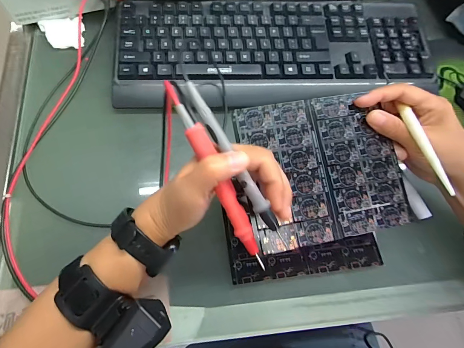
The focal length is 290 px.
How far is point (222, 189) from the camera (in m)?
0.22
